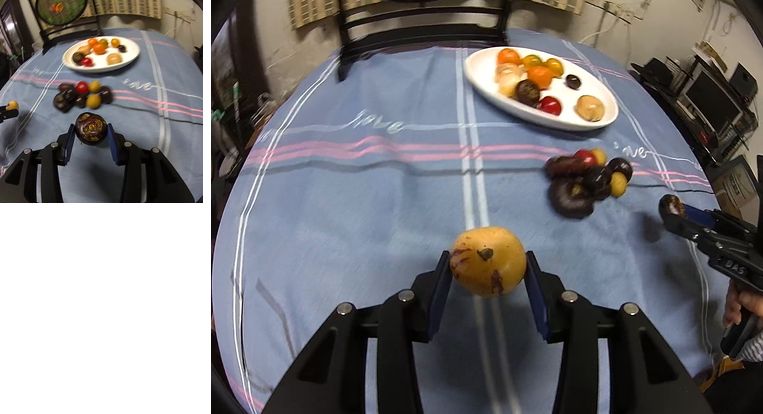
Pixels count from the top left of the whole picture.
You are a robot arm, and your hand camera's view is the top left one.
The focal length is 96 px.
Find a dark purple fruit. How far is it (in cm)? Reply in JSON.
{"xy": [91, 129], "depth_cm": 10.8}
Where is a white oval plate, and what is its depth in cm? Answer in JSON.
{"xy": [130, 59], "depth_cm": 21.2}
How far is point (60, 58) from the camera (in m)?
0.35
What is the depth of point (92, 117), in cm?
11.7
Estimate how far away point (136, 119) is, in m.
0.16
